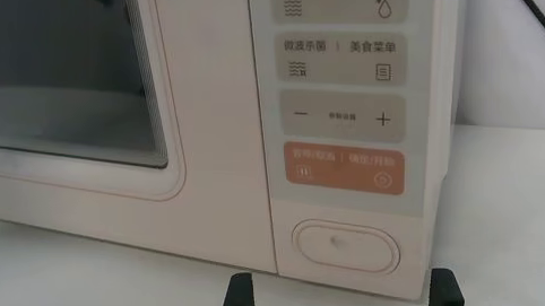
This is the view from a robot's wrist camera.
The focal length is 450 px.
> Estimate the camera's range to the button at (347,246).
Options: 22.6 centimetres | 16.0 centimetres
22.6 centimetres
